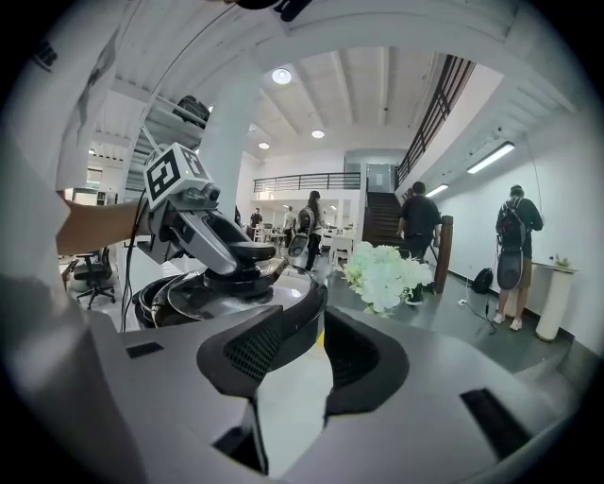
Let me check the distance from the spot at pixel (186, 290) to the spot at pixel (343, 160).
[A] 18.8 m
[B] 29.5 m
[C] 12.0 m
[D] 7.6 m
D
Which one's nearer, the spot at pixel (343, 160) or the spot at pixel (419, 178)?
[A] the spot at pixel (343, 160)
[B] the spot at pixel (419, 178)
B
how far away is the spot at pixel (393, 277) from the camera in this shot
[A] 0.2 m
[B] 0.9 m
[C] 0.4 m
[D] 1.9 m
A
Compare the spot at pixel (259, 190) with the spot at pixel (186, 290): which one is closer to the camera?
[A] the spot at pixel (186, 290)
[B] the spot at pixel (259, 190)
A
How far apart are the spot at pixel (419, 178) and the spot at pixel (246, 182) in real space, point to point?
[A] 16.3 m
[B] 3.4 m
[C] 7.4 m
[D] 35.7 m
C
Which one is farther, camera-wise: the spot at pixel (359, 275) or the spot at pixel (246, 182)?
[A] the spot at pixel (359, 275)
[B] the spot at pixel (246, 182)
B
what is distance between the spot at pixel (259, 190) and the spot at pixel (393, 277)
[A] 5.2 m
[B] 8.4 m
B
